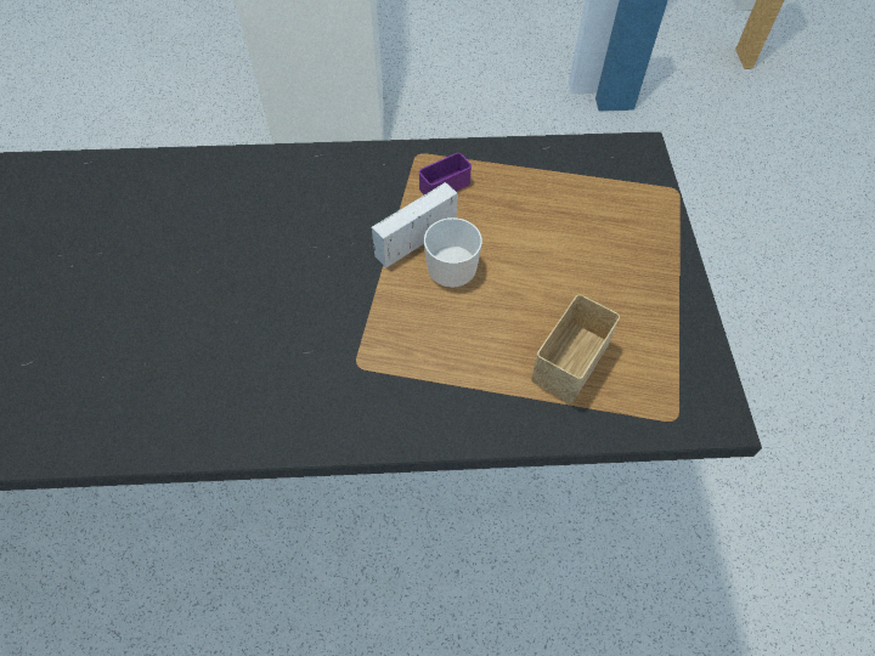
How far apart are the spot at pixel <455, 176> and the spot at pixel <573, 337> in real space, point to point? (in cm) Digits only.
29
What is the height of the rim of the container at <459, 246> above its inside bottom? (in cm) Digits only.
5
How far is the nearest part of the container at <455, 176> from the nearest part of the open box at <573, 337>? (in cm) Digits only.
27
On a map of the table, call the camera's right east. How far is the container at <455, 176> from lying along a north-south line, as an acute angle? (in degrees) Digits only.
57
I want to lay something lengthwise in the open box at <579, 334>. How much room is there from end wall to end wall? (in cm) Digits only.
10
